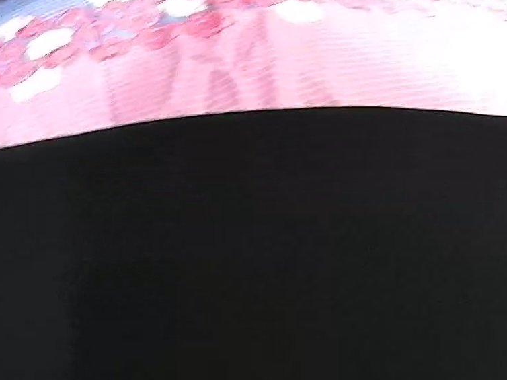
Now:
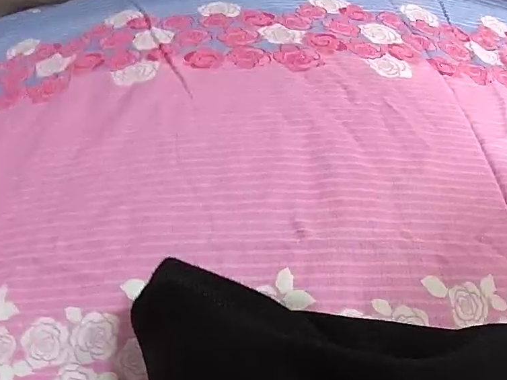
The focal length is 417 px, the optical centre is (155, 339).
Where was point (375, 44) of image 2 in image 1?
[34, 60]
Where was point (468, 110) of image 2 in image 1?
[116, 95]
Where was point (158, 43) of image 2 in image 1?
out of view
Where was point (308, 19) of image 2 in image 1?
out of view
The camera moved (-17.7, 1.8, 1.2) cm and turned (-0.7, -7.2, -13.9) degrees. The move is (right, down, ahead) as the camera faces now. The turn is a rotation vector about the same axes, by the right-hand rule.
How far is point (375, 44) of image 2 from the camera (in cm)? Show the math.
In image 1: (34, 60)
Lens distortion: too large to triangulate
Depth ≈ 23.0 cm
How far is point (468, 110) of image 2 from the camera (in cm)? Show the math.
In image 1: (116, 95)
Lens distortion: too large to triangulate
Depth ≈ 19.2 cm
